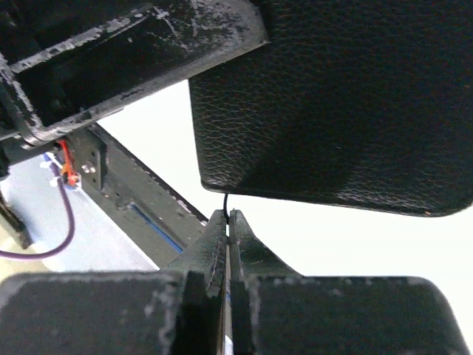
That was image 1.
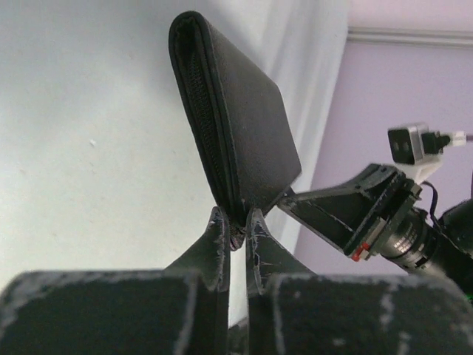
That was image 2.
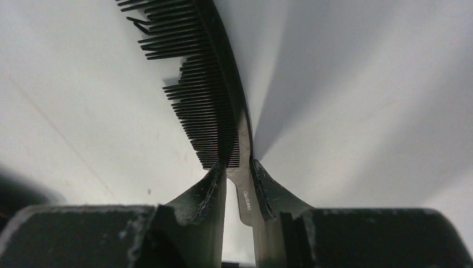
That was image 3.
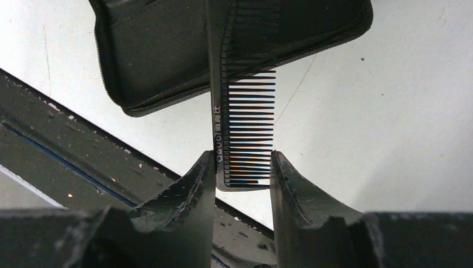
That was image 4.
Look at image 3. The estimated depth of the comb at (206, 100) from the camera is eleven centimetres.
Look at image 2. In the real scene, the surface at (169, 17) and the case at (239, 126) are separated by nine centimetres, point to point.
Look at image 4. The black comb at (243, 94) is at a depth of thirteen centimetres.
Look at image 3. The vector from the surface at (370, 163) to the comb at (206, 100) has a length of eleven centimetres.
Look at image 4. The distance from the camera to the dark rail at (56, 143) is thirty-five centimetres.
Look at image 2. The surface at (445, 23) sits seventy-four centimetres from the camera.
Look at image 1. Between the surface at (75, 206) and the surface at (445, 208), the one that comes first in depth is the surface at (445, 208).
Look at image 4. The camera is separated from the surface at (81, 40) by thirty centimetres.
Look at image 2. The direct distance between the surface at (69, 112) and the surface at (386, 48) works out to ninety centimetres.
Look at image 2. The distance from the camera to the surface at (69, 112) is fifteen centimetres.
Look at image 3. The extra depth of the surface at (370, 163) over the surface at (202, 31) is six centimetres.
